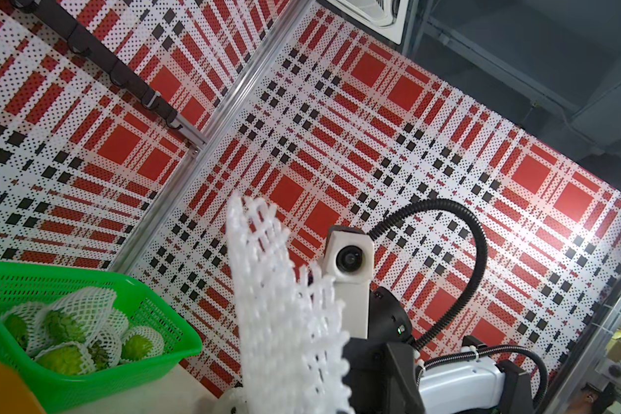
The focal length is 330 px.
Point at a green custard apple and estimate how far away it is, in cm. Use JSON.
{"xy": [65, 329], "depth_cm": 50.2}
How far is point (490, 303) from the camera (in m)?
0.80
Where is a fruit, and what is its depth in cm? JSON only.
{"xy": [62, 360], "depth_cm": 47.7}
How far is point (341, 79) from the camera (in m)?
0.88
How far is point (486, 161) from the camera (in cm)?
82.2
